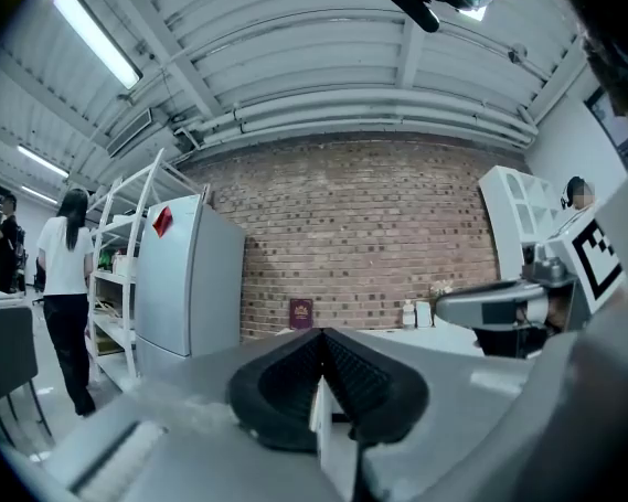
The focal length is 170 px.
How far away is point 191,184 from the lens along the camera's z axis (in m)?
1.267

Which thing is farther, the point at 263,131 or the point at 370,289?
the point at 263,131

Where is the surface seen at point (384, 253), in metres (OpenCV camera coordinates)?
(0.514, 0.019, 1.156)

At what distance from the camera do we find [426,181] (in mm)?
1200

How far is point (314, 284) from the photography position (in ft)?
3.921

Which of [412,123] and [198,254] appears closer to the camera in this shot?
[198,254]

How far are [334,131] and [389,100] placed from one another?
59.4 cm

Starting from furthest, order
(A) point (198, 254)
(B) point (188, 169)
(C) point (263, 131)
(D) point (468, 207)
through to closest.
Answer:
(B) point (188, 169), (C) point (263, 131), (D) point (468, 207), (A) point (198, 254)

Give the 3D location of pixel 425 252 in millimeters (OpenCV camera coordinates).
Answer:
(832, 14, 1107)

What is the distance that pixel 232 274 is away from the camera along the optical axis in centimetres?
110.6

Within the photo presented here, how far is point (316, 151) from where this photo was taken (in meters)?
1.415

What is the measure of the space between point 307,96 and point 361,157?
2.294ft

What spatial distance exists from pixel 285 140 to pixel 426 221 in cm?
153.6

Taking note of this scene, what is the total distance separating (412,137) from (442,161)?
0.383m

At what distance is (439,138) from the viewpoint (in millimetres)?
1253

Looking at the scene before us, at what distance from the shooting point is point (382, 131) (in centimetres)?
135.9

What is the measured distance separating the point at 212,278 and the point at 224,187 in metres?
1.061

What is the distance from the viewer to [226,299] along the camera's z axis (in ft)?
3.359

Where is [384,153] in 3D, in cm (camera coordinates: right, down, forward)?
(64.2, -88.3, 130.6)

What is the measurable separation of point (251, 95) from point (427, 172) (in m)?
1.903

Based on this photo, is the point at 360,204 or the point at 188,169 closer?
the point at 360,204

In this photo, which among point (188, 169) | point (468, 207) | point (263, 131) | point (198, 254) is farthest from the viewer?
point (188, 169)

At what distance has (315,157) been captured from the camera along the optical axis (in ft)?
4.606
